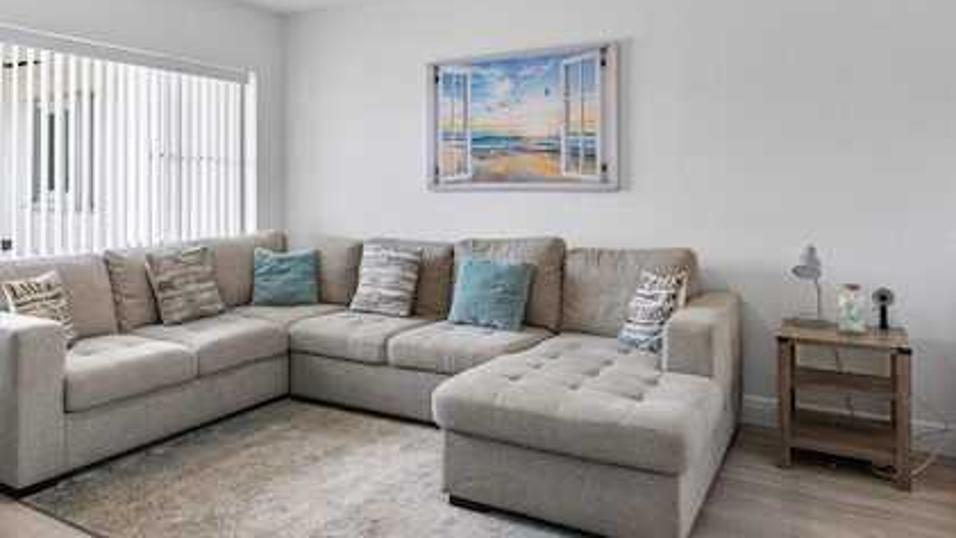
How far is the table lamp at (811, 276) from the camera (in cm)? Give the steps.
Edges: (808, 244), (812, 322)
Actual size ≈ 37.0 cm
Size in the image = √((812 − 808)² + (322 − 244)²) = 78 px
Focal length ≈ 720 px
Distance from the camera = focal length × actual size / size in the image = 720 × 37.0 / 78 = 341.5 cm
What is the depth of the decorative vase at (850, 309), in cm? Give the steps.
Edges: (852, 283), (852, 334)
Actual size ≈ 23.0 cm
Size in the image = 334 − 283 = 51 px
Distance from the camera = focal length × actual size / size in the image = 720 × 23.0 / 51 = 324.7 cm
